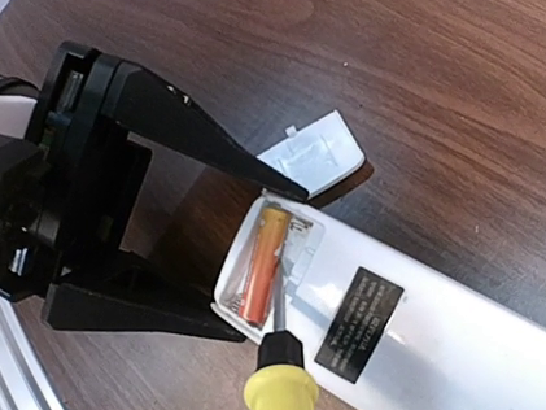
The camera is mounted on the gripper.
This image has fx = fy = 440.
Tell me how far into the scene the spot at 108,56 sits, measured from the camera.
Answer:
13.6cm.
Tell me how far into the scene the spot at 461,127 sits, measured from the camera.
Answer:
18.2cm.
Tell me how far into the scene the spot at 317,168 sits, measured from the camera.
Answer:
20.0cm.
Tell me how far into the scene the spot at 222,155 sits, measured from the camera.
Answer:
14.8cm.
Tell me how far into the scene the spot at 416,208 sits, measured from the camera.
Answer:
17.9cm.
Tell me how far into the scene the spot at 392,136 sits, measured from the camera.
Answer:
19.4cm.
